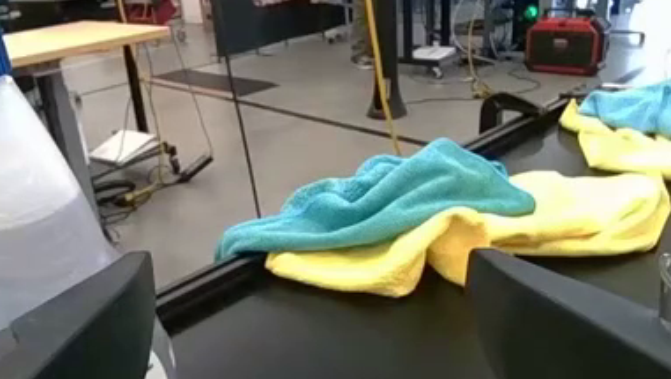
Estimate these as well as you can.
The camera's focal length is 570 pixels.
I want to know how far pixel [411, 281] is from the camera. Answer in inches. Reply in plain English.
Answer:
In this image, the depth of pixel [411, 281] is roughly 16.6 inches.
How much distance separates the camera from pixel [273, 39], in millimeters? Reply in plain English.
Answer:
The distance between the lens and pixel [273, 39] is 5652 millimeters.
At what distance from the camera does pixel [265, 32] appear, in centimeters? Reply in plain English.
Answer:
Looking through the camera, pixel [265, 32] is about 557.4 centimeters away.
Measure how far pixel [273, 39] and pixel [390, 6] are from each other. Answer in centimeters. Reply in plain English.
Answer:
The 3D distance between pixel [273, 39] and pixel [390, 6] comes to 244.5 centimeters.
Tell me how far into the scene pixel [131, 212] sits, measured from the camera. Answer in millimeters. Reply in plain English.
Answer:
Measured from the camera, pixel [131, 212] is 2596 millimeters away.
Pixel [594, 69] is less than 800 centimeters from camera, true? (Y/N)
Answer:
Y
